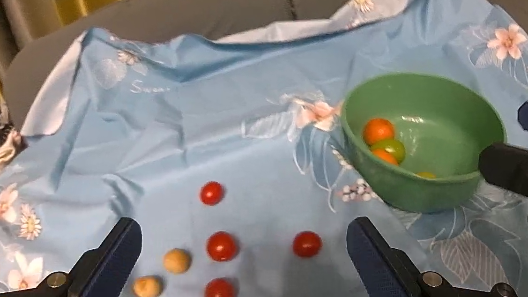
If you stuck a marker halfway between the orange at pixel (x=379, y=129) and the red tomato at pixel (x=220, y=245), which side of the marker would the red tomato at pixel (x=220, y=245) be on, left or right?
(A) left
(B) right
(A)
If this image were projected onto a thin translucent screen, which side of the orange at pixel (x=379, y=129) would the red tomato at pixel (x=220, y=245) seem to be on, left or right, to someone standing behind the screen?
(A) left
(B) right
(B)
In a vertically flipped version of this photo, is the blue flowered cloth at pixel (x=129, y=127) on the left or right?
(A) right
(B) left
(B)
